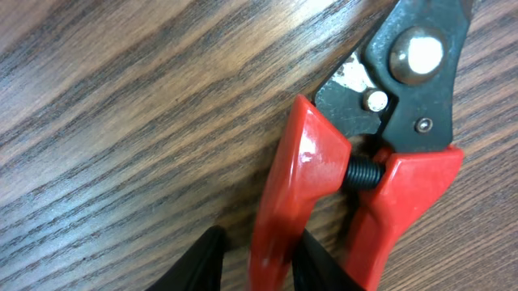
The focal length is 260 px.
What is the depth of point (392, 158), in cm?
7.5
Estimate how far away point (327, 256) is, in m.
0.070
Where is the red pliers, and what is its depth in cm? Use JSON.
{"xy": [382, 98], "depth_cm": 7.1}
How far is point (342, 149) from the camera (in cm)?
7.2
